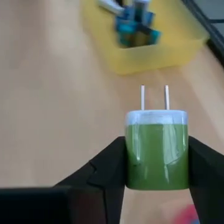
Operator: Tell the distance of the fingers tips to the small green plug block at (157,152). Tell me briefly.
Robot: Right now, the small green plug block at (157,152) is 0.9in from the gripper tips.
